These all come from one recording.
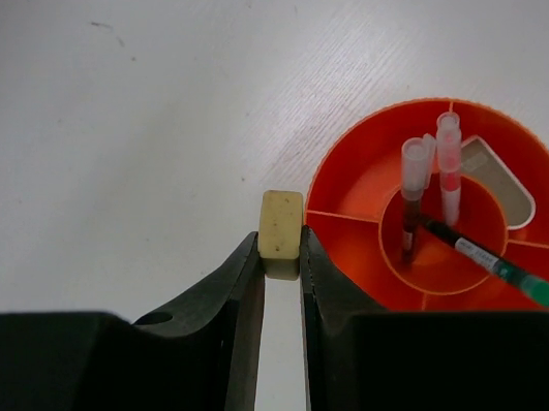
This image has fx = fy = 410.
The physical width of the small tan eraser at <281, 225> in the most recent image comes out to 0.5 in.
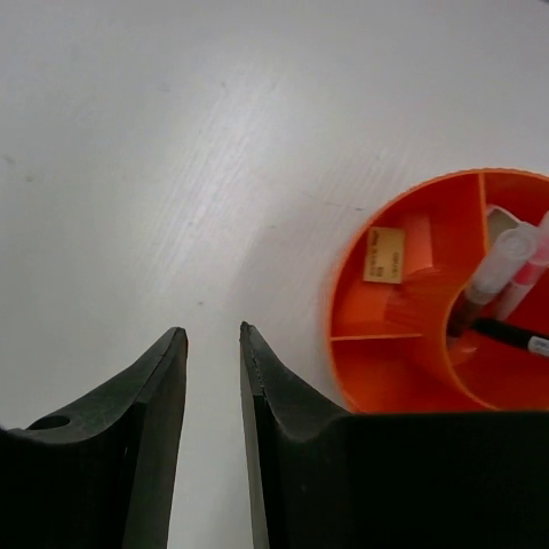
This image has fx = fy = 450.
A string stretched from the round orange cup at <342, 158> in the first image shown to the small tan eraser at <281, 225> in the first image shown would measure 5.3 in.
